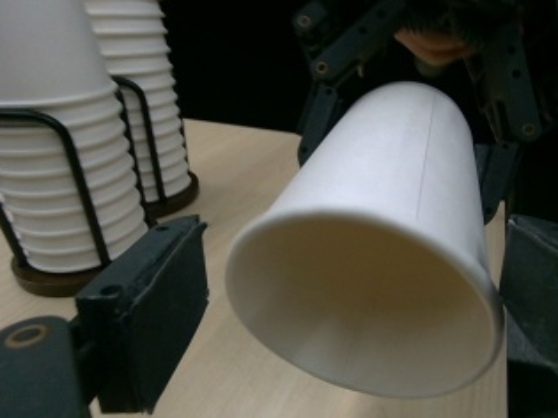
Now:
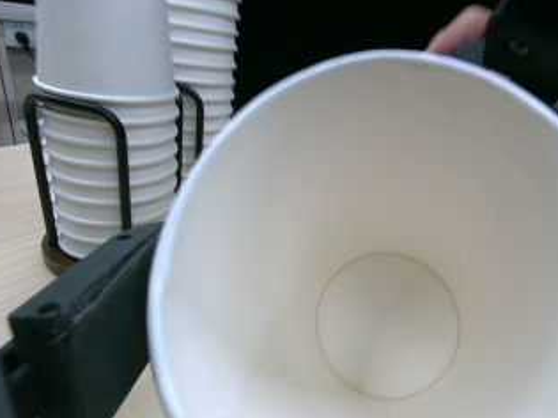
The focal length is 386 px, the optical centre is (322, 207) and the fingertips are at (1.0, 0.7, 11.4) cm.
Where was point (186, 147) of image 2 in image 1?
[138, 142]
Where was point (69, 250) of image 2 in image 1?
[42, 266]
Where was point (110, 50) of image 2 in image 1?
[32, 51]
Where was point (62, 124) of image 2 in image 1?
[1, 139]
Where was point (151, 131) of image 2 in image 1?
[97, 130]
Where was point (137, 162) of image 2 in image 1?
[89, 163]
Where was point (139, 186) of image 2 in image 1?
[97, 188]
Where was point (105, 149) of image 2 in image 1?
[53, 156]
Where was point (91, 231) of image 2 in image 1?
[60, 242]
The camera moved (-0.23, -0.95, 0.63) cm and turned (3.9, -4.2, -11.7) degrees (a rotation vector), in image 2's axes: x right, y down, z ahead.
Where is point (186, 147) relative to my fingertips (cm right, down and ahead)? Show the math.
Same point in image 1: (138, 142)
Lens distortion: small
Corrected for the turn = (138, 142) rotated by (-3.9, 4.2, 11.7) degrees = (187, 139)
Shift in y = 139 − 147 = -8 px, too small to triangulate
Estimated depth ≈ 33.9 cm
Right of the camera = (x − centre x) × depth / focal length = (186 − 322) × 33.9 / 386 = -11.9 cm
Down from the camera = (y − centre y) × depth / focal length = (147 − 207) × 33.9 / 386 = -5.3 cm
From the fingertips = (right, down, depth) − fingertips = (-11.9, -5.3, 33.9) − (1.0, 0.7, 11.4) = (-12.9, -6.0, 22.5) cm
Between the fingers? no
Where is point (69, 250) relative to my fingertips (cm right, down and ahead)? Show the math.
Same point in image 1: (42, 266)
Lens distortion: small
Corrected for the turn = (42, 266) rotated by (-3.9, 4.2, 11.7) degrees = (73, 236)
Shift in y = 236 − 250 = -14 px
Pixels from centre = 236 − 207 = 29 px
Depth = (focal length × move down − pixels from centre × move ahead) / shift = (386 × (-0.95) − 29 × 0.63) / (-14) = (-366.7 − 18.27) / (-14) = -384.97 / (-14) = 27.5 cm
Right of the camera ≈ -18.2 cm
Down from the camera ≈ 3.1 cm
From the fingertips = (right, down, depth) − fingertips = (-18.2, 3.1, 27.5) − (1.0, 0.7, 11.4) = (-19.2, 2.4, 16.1) cm
Between the fingers? no
